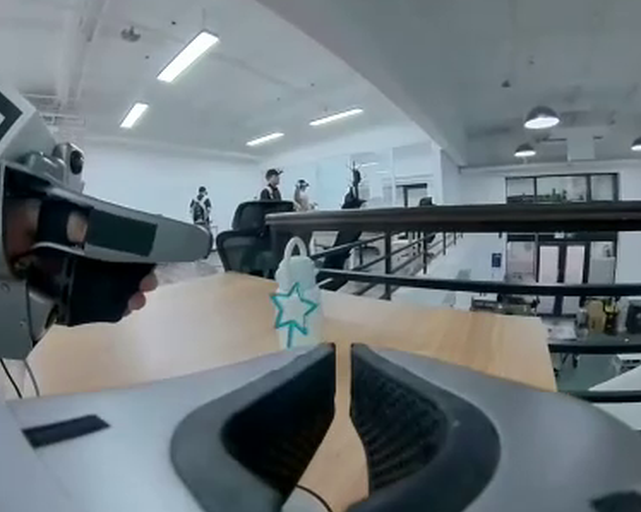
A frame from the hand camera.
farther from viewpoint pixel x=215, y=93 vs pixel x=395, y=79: Pixel x=215, y=93
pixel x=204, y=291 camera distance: 0.93 m
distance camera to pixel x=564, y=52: 2.13 m
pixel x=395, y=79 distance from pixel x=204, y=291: 2.26 m
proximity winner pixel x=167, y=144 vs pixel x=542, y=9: Pixel x=542, y=9
